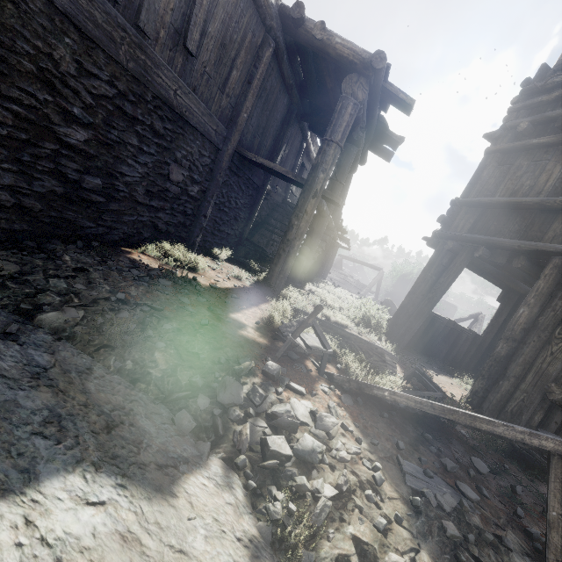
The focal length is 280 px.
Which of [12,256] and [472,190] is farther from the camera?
[472,190]

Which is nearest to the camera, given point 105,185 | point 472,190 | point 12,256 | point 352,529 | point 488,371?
point 352,529

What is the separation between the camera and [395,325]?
7.07 meters

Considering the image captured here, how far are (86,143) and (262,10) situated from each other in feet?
14.0

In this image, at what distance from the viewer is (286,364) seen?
122 inches

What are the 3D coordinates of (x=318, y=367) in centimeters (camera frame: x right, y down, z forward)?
(44, 102, 331)

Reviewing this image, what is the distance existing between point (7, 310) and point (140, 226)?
270cm

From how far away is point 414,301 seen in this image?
22.5 feet

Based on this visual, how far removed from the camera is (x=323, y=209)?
22.4 ft

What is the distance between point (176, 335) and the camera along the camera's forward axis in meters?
2.79

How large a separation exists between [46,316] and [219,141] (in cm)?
463

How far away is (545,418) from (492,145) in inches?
234

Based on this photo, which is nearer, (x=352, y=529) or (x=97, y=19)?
(x=352, y=529)

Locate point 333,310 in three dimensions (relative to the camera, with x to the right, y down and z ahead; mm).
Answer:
(1309, 737, 7039)

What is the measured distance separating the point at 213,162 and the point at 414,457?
19.2ft

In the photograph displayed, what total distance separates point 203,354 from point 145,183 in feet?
10.2

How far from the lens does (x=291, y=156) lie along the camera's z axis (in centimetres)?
983

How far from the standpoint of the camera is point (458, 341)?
7.96 m

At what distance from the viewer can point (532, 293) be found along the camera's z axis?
466 centimetres

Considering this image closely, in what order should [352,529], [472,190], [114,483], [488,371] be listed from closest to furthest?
[114,483] < [352,529] < [488,371] < [472,190]

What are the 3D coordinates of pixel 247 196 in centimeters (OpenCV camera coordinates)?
(-95, -238, 788)

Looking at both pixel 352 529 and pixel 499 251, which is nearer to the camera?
pixel 352 529

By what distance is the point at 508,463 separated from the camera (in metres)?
3.28
